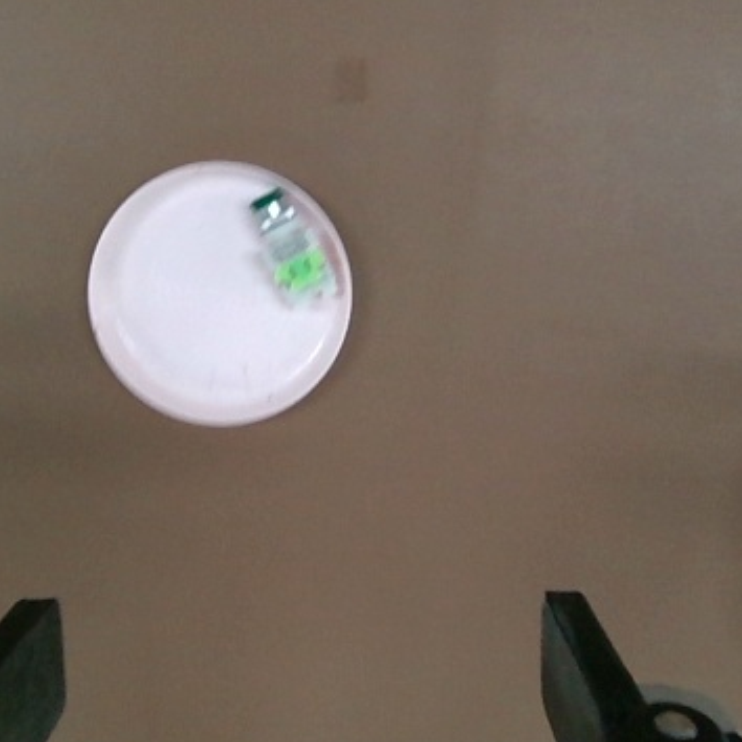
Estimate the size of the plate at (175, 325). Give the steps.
Physical span ≈ 18.8 cm
Edges: (220, 162), (220, 426)
Apparent span = 426 − 162 = 264 px
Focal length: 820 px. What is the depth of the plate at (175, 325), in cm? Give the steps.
Distance = focal length × physical span / apparent span = 820 × 18.8 / 264 = 58.4 cm
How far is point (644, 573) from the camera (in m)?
0.63
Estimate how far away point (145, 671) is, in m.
0.63
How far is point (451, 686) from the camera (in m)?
0.64
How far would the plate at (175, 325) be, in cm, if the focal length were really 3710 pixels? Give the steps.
Distance = focal length × physical span / apparent span = 3710 × 18.8 / 264 = 264.2 cm
